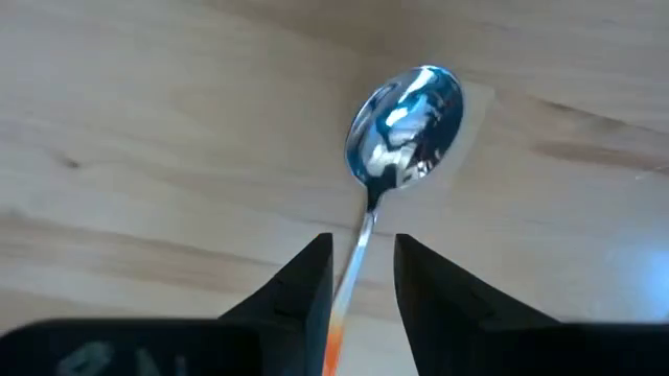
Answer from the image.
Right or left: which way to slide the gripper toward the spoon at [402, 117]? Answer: Right
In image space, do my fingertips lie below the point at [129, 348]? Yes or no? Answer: No
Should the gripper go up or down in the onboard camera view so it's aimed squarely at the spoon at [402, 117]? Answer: Up
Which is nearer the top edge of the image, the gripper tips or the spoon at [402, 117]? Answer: The spoon at [402, 117]
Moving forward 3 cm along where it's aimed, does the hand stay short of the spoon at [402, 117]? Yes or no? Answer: No
